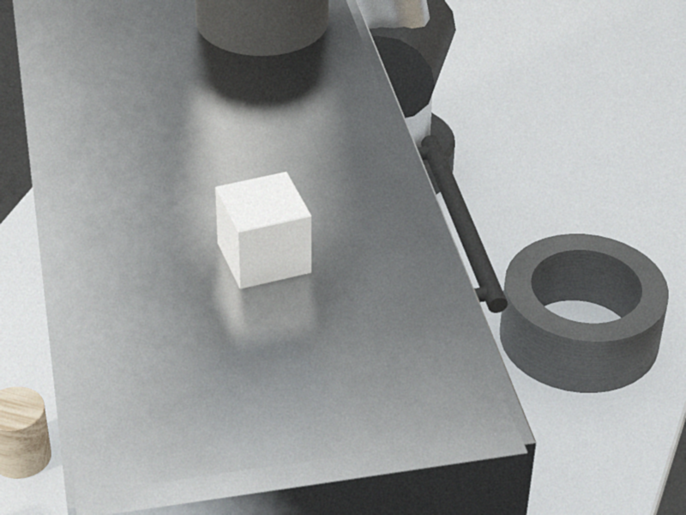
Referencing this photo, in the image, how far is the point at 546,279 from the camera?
1161 millimetres

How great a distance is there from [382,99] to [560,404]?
31.5cm

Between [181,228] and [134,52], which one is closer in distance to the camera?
[181,228]

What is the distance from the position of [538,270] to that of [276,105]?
332 millimetres

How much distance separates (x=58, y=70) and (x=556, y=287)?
1.415 ft

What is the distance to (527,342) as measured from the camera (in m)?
1.108

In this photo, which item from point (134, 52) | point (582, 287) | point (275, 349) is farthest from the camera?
point (582, 287)

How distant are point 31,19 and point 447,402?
0.375 metres

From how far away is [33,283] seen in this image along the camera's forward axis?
1189mm

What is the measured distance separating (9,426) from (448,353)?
38.8 cm

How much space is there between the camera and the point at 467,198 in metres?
1.272

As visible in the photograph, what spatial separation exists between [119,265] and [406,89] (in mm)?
466

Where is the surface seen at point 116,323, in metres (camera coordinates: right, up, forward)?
(-0.103, -0.030, 0.744)

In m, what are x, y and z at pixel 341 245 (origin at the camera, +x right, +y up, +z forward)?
(-0.001, 0.006, 0.788)

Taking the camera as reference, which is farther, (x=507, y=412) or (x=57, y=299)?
(x=57, y=299)

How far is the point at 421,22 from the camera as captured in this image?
1.191m

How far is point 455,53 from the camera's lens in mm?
1427

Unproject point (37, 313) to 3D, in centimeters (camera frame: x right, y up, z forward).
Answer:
(-21.7, -4.0, 116.4)

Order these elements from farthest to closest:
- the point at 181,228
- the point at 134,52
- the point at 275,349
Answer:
the point at 134,52, the point at 181,228, the point at 275,349

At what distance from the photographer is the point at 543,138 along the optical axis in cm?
133.4

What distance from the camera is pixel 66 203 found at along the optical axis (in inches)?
31.84

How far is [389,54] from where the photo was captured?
1.181 m

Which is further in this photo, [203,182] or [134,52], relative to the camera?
[134,52]
